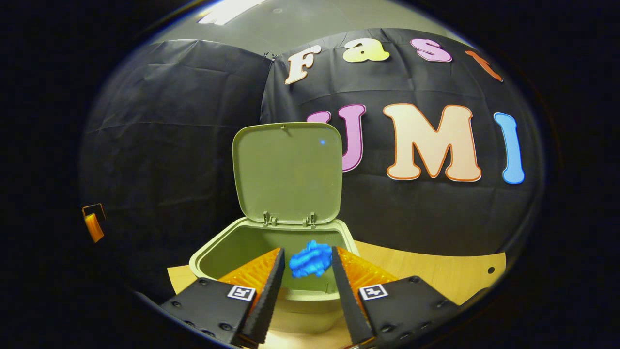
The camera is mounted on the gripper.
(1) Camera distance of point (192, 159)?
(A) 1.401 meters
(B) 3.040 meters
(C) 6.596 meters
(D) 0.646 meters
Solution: (D) 0.646 meters
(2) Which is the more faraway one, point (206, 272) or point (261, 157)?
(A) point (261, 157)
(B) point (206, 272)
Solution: (A) point (261, 157)
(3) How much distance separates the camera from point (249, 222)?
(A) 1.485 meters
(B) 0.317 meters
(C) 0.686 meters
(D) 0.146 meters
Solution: (B) 0.317 meters
